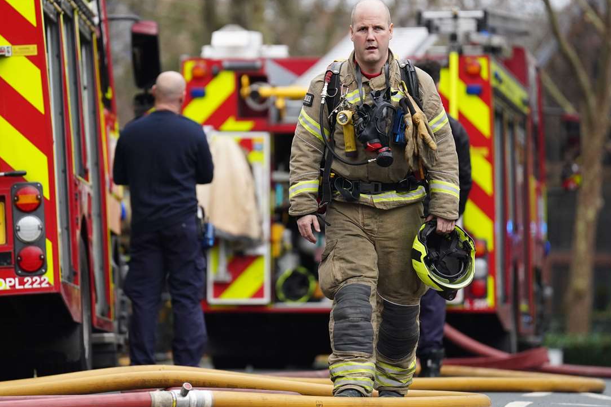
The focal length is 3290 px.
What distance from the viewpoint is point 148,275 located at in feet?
61.7

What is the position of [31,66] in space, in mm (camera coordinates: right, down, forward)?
(-1294, -648, 15528)

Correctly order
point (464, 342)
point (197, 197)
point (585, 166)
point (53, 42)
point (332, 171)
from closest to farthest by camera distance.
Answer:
point (332, 171) → point (53, 42) → point (197, 197) → point (464, 342) → point (585, 166)

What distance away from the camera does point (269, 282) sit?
2459 cm

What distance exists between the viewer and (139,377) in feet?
46.3

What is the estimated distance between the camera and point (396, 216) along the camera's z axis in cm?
1421

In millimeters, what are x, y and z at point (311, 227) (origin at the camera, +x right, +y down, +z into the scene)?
(24, 101, 13989)

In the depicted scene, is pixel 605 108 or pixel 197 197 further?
pixel 605 108

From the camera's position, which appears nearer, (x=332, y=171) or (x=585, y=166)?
(x=332, y=171)

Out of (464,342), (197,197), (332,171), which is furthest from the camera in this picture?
(464,342)

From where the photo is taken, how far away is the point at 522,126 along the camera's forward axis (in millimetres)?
27514

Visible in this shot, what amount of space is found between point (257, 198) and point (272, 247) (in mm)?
596

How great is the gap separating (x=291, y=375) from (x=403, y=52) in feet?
21.0

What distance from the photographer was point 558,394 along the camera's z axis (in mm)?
19950

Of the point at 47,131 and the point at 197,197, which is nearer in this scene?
the point at 47,131

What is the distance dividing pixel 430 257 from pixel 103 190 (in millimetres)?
6274

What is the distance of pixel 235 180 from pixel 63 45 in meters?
6.79

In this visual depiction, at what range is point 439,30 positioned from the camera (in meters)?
24.7

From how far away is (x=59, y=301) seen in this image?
16.0 metres

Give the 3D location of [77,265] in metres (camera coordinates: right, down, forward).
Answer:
(-1.17, 0.32, 16.89)

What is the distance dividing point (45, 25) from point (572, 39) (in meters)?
52.0

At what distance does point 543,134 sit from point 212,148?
7469 mm

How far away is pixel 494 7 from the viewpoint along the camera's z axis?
61.2 meters
